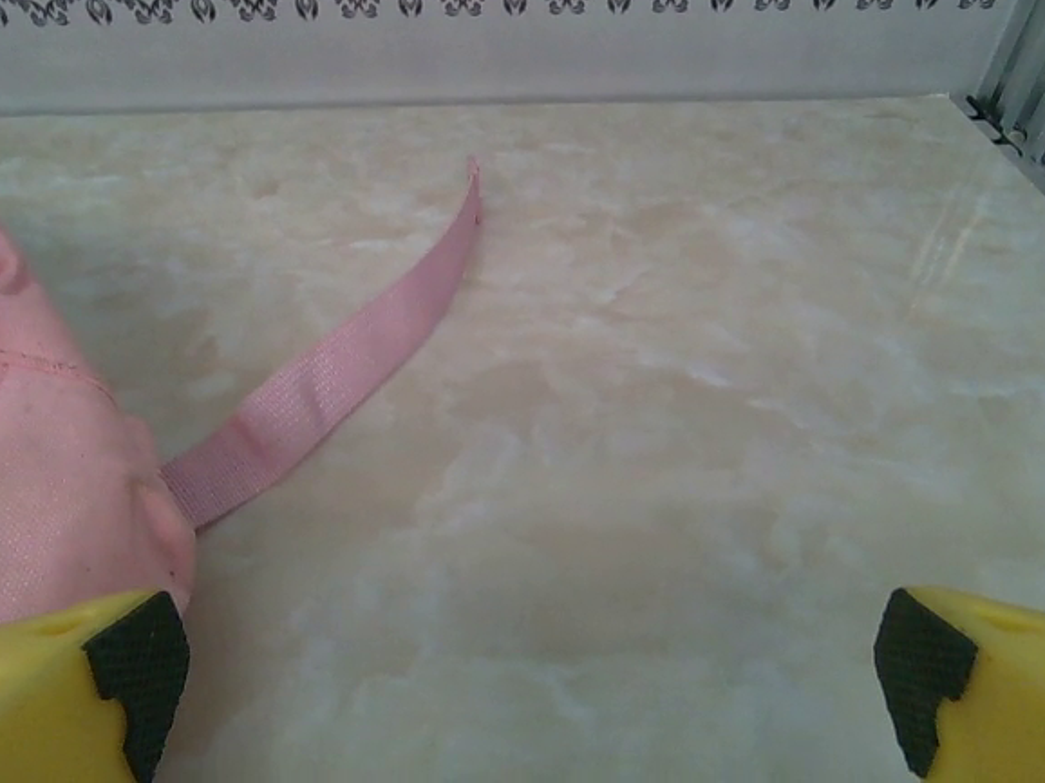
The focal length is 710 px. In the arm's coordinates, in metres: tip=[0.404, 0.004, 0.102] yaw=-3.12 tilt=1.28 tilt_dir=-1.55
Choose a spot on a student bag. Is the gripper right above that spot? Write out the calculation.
Student bag: at (24, 440)
Spot straight below the gripper: below the image
Error right in the image ≈ -0.106 m
Error up in the image ≈ 0.051 m
Image right, in the arm's axes = (cos(yaw), sin(yaw)) = (cos(-3.12), sin(-3.12)) = (-1.000, -0.022)
Image up, in the arm's axes = (-sin(yaw), cos(yaw)) = (0.022, -1.000)
Move = error right * image right + error up * image up = -0.106 * (-1.000, -0.022) + 0.051 * (0.022, -1.000) = (0.107, -0.049) m
New position = tip + move = (0.404, 0.004) + (0.107, -0.049) = (0.511, -0.045) m
Distance to move = sqrt(0.107^2 + (-0.049)^2) = 0.118 m
Lined up (within 0.02 m)? 0.118 >= 0.02, so no
